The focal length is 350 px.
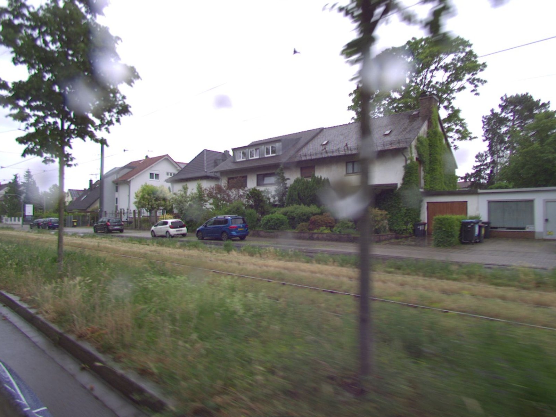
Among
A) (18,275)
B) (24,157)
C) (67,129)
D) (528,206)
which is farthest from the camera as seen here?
(528,206)

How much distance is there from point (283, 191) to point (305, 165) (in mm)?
3022

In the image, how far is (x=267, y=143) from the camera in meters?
34.0

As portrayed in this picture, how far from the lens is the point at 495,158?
5505cm

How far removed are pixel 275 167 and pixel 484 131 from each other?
140 feet

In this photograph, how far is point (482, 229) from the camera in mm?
18977

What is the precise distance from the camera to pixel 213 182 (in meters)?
45.6

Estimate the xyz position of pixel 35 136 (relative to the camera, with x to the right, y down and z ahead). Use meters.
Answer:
(-5.50, -1.60, 7.98)

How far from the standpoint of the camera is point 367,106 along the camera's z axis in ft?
8.08

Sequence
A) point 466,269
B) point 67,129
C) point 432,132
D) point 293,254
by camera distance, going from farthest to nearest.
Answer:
1. point 432,132
2. point 293,254
3. point 466,269
4. point 67,129

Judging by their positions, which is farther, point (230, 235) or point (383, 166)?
point (383, 166)

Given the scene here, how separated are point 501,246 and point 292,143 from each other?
68.8 feet

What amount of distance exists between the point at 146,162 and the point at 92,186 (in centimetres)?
1848

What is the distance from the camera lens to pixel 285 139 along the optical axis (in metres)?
38.2

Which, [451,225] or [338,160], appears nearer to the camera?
[451,225]

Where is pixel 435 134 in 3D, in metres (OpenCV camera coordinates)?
(12.26, -5.59, 26.68)

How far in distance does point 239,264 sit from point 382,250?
8.77m

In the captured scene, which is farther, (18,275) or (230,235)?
(230,235)

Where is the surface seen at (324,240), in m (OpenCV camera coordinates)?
(3.07, 2.07, 22.85)

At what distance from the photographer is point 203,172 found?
46010 millimetres

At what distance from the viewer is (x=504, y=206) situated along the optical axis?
21.6m

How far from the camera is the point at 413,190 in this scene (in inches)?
941

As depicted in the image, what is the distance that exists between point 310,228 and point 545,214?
14109mm
